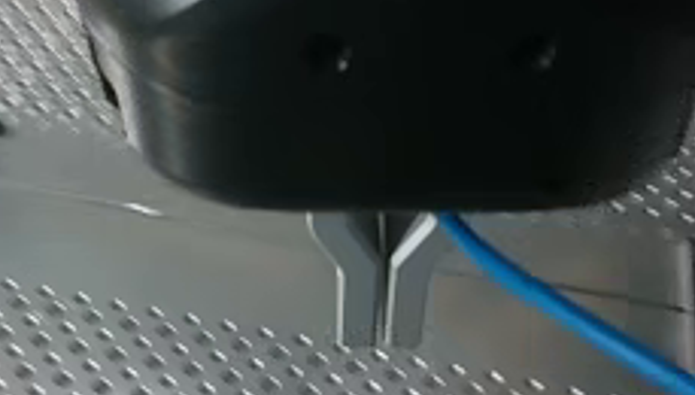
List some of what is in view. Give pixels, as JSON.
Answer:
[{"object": "blue cable", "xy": [641, 372]}]

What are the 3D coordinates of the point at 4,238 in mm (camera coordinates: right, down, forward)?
(-190, 23, 505)

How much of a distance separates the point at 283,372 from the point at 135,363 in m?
0.07

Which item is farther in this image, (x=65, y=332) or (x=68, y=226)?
(x=68, y=226)

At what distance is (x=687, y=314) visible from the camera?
501 mm

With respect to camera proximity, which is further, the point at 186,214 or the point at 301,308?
the point at 186,214

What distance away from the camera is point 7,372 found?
0.44 meters

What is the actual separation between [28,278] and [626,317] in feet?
1.05

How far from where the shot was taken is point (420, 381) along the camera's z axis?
0.46 metres

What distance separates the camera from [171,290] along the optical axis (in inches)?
19.23

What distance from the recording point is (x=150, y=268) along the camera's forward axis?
49.8cm

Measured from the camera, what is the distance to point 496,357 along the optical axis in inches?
18.63

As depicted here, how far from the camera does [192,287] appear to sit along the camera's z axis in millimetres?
491

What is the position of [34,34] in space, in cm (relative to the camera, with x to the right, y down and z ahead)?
(-21.4, -11.1, 63.6)

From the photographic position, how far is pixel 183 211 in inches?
20.87

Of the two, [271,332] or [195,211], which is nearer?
[271,332]

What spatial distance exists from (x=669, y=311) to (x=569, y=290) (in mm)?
53

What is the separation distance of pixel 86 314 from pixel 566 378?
0.817ft
